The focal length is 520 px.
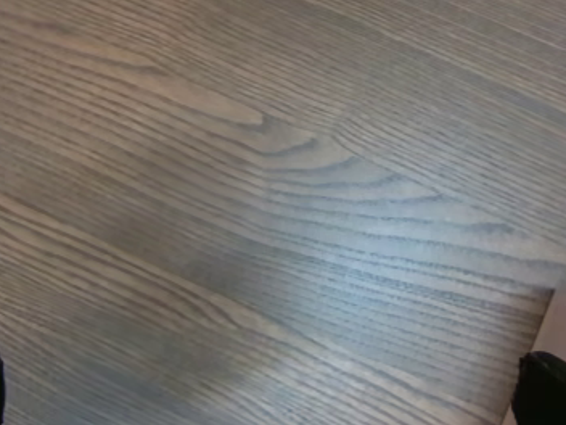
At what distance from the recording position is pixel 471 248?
360mm

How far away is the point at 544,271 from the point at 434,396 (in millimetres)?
113

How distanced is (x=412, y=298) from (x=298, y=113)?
0.479 feet

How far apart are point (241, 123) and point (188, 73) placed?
0.166 ft

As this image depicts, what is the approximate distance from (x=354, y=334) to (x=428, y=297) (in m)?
0.055

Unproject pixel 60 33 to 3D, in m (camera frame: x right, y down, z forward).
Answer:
(-0.155, -0.124, 0.349)

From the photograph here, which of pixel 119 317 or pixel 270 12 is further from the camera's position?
pixel 270 12

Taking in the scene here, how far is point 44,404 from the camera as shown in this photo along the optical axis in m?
0.331

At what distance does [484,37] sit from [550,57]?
50 mm

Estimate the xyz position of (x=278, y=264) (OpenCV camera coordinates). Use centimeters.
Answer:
(-0.3, 3.4, 34.9)

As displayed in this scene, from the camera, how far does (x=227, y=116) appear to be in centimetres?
35.4

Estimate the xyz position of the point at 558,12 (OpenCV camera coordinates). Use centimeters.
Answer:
(20.1, -14.6, 37.8)

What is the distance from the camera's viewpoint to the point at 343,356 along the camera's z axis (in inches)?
13.70

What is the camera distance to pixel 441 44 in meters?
0.369

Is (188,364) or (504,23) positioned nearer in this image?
(188,364)

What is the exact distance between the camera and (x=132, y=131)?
0.348 m

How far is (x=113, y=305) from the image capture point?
33.9 cm

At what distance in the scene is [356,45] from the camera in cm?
36.5

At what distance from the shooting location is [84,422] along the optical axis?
332 mm

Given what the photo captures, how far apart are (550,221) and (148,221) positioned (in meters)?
0.274

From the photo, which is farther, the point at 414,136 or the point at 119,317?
the point at 414,136
